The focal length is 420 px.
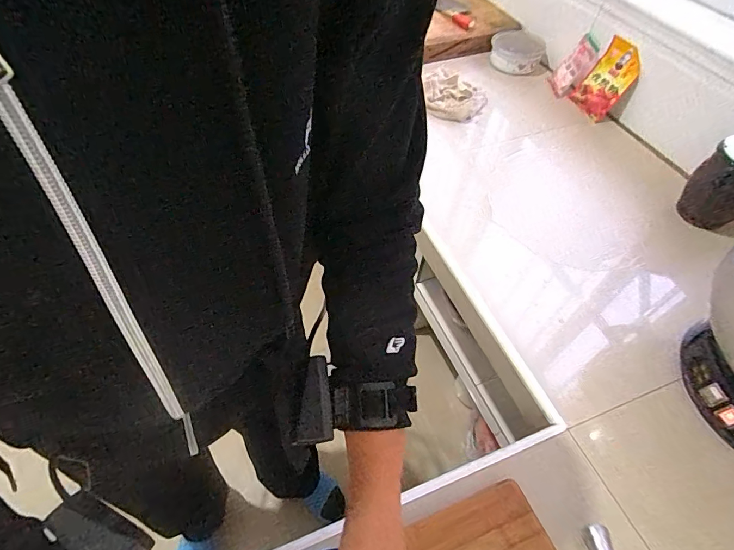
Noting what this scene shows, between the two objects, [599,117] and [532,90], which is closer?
[599,117]

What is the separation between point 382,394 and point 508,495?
30.9 cm

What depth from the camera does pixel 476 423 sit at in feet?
4.05

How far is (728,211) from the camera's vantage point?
734 mm

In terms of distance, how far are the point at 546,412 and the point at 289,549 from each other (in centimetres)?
38.9

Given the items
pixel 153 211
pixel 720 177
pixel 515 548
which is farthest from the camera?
pixel 720 177

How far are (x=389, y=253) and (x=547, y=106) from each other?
0.96 meters

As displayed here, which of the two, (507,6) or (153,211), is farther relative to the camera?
(507,6)

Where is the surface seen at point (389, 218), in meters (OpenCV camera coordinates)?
(0.017, -0.044, 0.331)

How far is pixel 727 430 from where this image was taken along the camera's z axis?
58.9 centimetres

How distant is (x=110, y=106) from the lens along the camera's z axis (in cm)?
28.9

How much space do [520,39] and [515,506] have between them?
109.6cm

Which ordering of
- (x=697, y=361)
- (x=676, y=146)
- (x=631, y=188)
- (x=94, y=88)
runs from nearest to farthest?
(x=94, y=88)
(x=697, y=361)
(x=676, y=146)
(x=631, y=188)

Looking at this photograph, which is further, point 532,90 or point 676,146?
point 532,90

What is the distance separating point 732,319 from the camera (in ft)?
1.70

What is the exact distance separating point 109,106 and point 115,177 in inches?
1.95

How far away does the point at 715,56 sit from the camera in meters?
0.71

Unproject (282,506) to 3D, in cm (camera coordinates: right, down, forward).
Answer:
(-24.2, 65.0, 116.4)

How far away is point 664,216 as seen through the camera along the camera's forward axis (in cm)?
89.3

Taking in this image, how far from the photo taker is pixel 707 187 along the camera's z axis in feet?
2.52

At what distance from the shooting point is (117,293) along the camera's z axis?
16.3cm

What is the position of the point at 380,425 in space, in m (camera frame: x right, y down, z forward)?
(0.010, 0.119, 0.332)

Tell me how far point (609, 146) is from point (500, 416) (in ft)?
2.20
